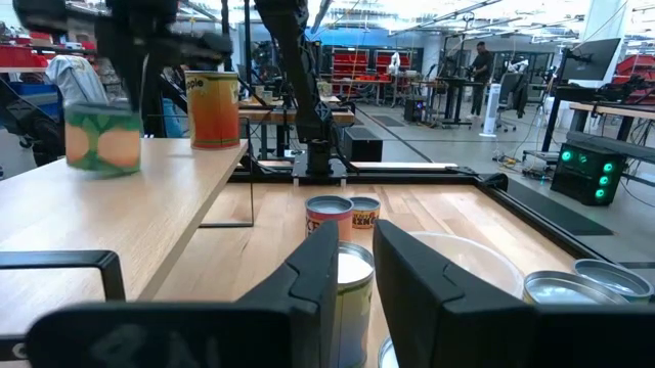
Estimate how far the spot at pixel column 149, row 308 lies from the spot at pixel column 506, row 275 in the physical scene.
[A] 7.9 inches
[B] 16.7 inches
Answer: B
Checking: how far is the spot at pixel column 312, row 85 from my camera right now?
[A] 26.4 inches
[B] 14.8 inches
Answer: A
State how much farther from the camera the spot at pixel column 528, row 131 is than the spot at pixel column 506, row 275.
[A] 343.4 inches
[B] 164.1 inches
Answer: B
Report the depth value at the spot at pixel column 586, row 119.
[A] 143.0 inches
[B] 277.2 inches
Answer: A
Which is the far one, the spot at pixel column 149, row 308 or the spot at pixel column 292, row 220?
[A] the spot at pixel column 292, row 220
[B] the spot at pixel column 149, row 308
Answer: A
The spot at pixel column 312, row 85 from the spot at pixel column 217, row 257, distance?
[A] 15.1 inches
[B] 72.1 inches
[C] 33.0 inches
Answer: A
